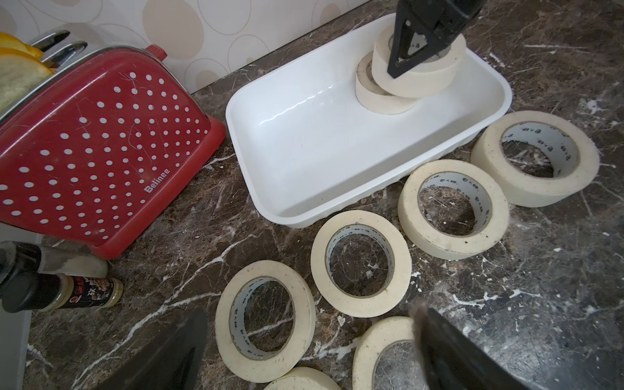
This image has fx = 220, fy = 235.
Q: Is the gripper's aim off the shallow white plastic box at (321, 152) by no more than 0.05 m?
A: yep
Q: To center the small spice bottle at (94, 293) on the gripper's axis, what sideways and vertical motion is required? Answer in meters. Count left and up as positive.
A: (+0.293, -0.158)
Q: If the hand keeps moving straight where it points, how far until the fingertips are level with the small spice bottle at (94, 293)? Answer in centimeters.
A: 14.6
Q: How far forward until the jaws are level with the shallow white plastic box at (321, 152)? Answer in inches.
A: 11.5
